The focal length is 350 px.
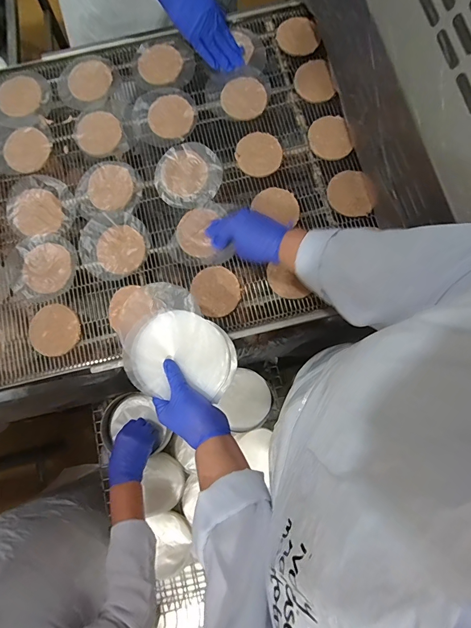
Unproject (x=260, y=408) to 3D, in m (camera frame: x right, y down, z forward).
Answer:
(0.056, 0.210, 0.790)

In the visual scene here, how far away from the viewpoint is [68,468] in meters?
1.42

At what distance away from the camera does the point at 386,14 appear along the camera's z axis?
0.45 meters

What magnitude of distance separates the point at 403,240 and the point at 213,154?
1.263 ft

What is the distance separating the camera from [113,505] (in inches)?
25.92

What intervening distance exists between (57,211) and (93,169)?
10.2 cm

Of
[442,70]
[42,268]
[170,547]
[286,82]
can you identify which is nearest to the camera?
[442,70]

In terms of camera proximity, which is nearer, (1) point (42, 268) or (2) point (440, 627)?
(2) point (440, 627)

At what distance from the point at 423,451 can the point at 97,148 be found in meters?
0.70

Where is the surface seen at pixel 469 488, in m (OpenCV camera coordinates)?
(0.092, 0.069, 0.139)

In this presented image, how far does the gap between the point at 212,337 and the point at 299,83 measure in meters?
0.52

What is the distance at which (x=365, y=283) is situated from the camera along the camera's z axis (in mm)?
419

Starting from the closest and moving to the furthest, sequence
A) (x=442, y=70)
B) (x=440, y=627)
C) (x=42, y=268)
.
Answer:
1. (x=440, y=627)
2. (x=442, y=70)
3. (x=42, y=268)

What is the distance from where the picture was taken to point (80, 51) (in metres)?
0.69

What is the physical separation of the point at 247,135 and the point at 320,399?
543mm

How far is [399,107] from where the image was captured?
1.482ft

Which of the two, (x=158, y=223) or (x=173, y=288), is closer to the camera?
(x=173, y=288)

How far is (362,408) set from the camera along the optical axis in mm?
220

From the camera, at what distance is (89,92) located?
2.213ft

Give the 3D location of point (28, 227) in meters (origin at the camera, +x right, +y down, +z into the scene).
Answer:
(-0.367, -0.154, 0.628)

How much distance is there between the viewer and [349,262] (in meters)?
0.43

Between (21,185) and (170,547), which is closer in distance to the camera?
(21,185)

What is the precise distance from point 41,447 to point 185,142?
133.4 cm
